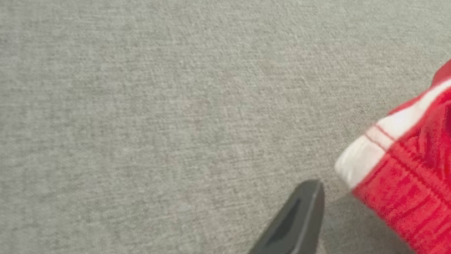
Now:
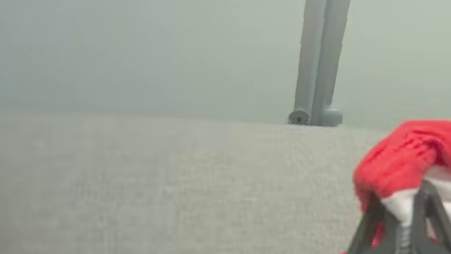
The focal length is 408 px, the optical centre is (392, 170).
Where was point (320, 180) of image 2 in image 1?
out of view
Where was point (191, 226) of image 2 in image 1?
out of view
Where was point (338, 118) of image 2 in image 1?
out of view
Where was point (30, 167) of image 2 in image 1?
out of view
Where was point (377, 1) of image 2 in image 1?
out of view
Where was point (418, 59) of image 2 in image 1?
out of view
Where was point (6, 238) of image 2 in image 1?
out of view
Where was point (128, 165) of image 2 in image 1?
out of view
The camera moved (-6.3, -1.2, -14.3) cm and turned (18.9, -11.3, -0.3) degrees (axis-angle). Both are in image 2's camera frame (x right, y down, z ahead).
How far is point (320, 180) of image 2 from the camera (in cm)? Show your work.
Match in image 1: out of view, so can't triangulate
Depth by eye ≈ 32.2 cm
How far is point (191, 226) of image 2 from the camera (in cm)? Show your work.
Match in image 1: out of view, so can't triangulate
Depth by eye ≈ 24.9 cm
